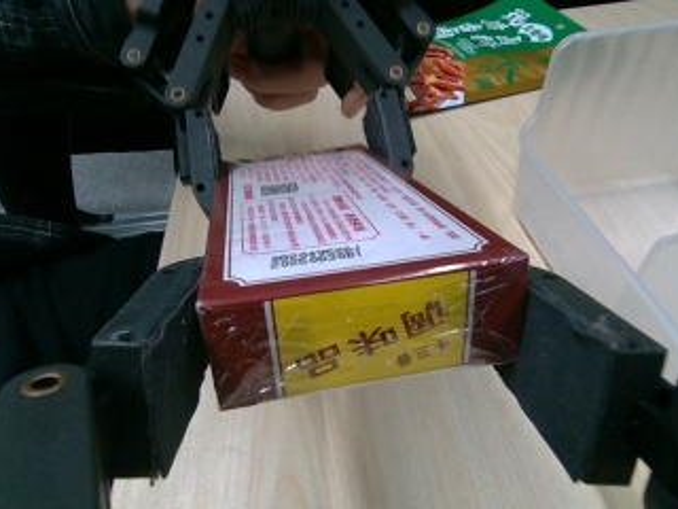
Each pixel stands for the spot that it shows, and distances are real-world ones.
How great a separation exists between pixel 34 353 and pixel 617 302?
33.9cm

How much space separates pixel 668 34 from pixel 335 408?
0.24 metres

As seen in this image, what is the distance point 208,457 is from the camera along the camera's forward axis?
18.2 centimetres

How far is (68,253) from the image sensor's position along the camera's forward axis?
39.5 centimetres

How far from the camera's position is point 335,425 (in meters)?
0.19

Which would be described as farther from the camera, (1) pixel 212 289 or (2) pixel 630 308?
(2) pixel 630 308

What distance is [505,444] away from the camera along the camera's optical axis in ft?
0.60

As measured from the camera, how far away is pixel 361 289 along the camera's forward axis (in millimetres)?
75

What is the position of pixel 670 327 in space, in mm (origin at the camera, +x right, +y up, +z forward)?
(108, -24, 157)

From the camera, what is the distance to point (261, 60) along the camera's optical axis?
0.21 metres

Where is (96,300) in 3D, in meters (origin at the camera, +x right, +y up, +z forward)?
(-0.187, -0.035, 0.342)

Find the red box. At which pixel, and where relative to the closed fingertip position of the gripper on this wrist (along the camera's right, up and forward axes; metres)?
(357, 287), offset (0.002, 0.001, -0.037)

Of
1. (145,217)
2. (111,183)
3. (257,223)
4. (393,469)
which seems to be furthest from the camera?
(111,183)

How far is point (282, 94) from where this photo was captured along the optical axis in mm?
218

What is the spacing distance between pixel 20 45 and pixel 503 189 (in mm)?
331

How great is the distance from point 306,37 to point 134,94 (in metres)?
0.19

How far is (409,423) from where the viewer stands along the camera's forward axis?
190mm

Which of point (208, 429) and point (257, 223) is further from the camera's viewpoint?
point (208, 429)
